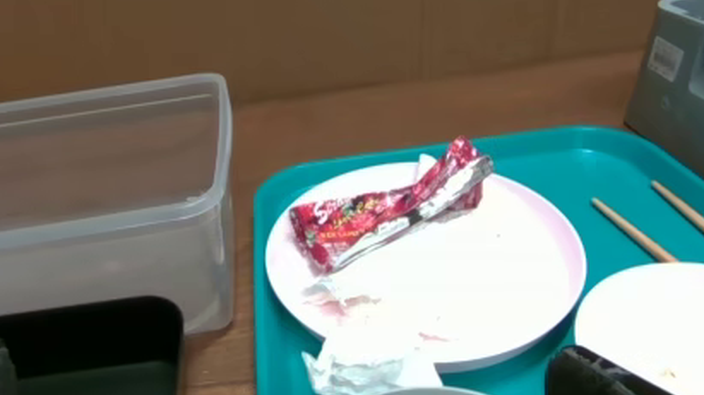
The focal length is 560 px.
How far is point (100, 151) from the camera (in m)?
0.441
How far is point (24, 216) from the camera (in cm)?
46.1
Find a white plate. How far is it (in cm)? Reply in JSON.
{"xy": [492, 264], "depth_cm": 33.8}
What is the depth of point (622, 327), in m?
0.256
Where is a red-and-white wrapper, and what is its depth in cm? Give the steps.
Location: (346, 226)
Opposite edges: (298, 245), (493, 164)
Span in pixels = sqrt((493 - 298)**2 + (245 - 164)**2) = 211 px
True span ~ 14.1 cm
Distance = focal length * true span / span in pixels = 560 * 14.1 / 211 = 37.4 cm
